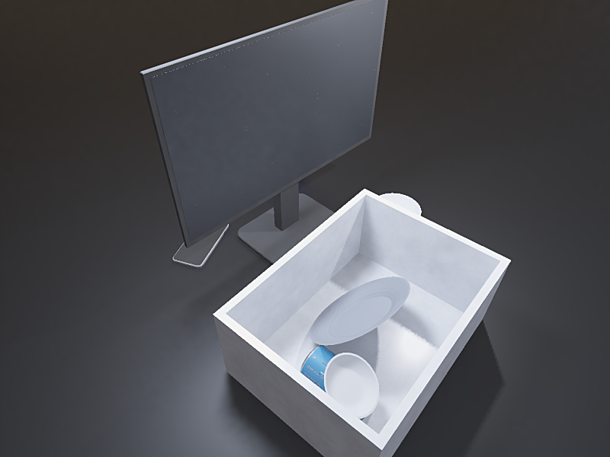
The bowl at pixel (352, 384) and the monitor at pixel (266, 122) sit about 0.47 m from each other.
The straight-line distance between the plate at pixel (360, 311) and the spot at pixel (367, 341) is 0.06 m.
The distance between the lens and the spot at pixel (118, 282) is 0.92 m.
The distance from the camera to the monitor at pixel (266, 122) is 0.79 m.
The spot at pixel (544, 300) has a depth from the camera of 0.89 m.
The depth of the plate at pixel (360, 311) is 0.82 m.
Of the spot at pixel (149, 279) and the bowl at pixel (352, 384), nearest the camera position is the bowl at pixel (352, 384).
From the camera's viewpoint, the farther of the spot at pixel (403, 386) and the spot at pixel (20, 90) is the spot at pixel (20, 90).
